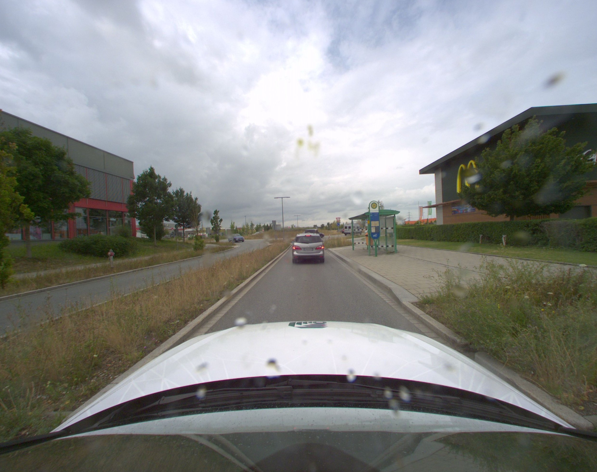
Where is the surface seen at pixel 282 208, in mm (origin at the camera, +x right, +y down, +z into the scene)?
(-2448, -4364, 37004)

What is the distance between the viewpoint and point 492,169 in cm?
1229

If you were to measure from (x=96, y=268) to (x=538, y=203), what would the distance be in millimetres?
23310

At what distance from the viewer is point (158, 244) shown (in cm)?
2812

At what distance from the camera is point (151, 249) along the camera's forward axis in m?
25.3

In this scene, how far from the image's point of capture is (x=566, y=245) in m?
10.0

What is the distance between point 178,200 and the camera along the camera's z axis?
33484 mm

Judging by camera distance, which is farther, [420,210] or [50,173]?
[420,210]

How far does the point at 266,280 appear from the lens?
7804 mm

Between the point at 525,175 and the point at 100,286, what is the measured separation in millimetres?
19890

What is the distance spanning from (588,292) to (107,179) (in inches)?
1534

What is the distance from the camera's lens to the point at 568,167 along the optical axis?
34.9ft

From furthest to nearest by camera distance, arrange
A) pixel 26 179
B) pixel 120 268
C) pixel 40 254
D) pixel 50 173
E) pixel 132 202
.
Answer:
pixel 132 202, pixel 40 254, pixel 50 173, pixel 26 179, pixel 120 268

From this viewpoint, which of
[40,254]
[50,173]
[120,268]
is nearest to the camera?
[120,268]

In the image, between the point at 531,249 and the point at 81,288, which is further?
the point at 531,249

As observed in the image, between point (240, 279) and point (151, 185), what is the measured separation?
24380mm

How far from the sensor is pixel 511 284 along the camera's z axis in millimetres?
4332

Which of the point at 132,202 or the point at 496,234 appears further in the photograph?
the point at 132,202

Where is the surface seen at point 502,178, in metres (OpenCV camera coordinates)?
(10.71, -2.97, 11.84)

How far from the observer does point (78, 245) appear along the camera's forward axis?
18.4 meters

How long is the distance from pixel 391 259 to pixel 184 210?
30.8 m

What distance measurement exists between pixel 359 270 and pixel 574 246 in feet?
31.5

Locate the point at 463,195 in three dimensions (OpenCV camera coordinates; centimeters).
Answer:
(1049, -254, 1445)
